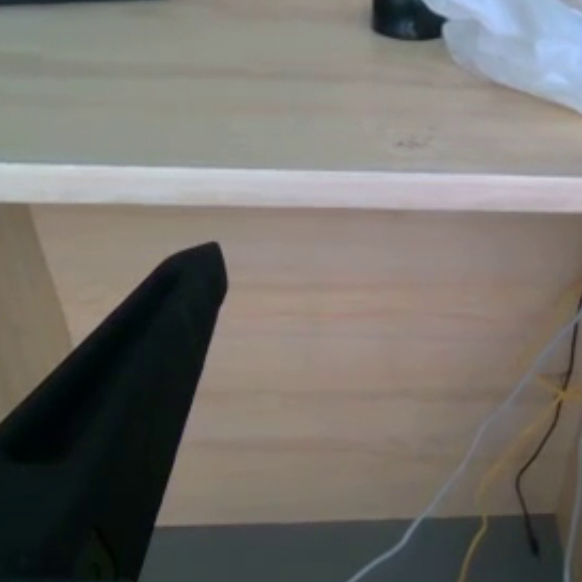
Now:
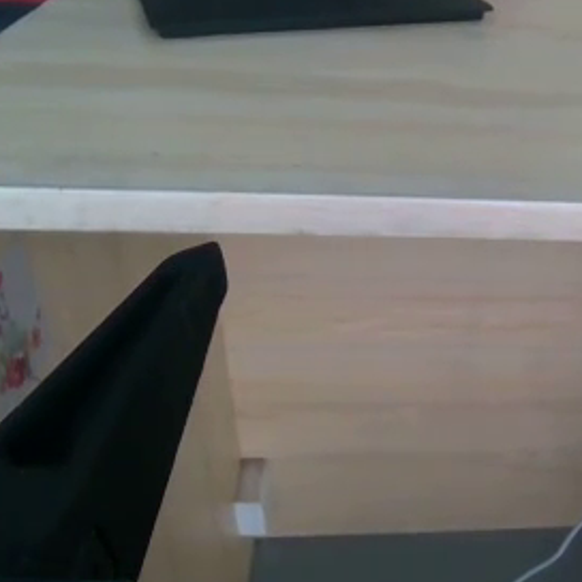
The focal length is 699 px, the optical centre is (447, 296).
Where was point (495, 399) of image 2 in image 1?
[350, 384]
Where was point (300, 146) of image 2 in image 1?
out of view
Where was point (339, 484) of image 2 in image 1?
[208, 468]
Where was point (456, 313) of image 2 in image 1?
[294, 297]
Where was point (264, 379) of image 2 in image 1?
hidden
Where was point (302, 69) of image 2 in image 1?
out of view
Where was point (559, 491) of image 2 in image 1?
[432, 479]
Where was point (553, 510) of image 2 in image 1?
[429, 499]
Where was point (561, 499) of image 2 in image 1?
[436, 488]
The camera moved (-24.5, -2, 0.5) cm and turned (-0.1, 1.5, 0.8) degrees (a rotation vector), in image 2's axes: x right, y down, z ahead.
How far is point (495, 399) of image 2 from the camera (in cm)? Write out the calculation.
In image 1: (350, 384)
Lens distortion: small
With the camera's turn undone = (350, 384) rotated by (0.1, -1.5, -0.8) degrees = (333, 385)
Parallax in x = 333 - 495 = -162 px
Pixels from centre = 333 - 447 = -114 px
Depth = (focal length × move right - pixels from centre × move ahead) / parallax = (699 × (-24.5) - (-114) × 0.5) / (-162) = (-17125.5 - (-57)) / (-162) = -17068.5 / (-162) = 105.4 cm
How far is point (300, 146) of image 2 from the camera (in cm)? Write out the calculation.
In image 1: out of view, so can't triangulate
Depth by eye ≈ 32.4 cm
